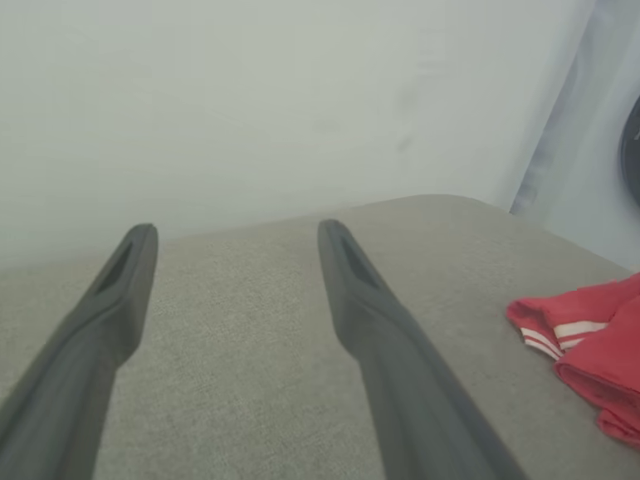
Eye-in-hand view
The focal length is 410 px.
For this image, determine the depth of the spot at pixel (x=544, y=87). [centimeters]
Roughly 97.1 centimeters
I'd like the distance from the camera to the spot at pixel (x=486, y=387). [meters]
Roughly 0.299 meters
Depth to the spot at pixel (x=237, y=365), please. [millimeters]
Roughly 271 millimeters
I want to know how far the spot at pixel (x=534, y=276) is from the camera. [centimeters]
Roughly 45.1 centimeters
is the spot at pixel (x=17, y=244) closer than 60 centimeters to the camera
Yes
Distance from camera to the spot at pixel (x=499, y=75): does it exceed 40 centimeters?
Yes
